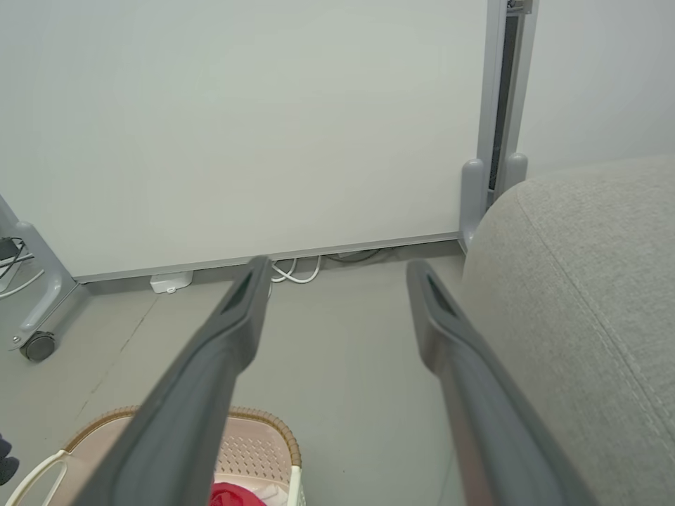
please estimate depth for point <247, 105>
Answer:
23.0 in or so.
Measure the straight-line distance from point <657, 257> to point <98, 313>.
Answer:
About 39.6 in, straight-line.
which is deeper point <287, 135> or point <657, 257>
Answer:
The farther one is point <287, 135>.
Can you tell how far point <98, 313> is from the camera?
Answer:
Depth: 32.4 in.
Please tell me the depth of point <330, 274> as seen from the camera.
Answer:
About 32.0 in from the camera.
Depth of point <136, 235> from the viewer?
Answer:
Roughly 29.5 in.
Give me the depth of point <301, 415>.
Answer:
About 21.6 in.
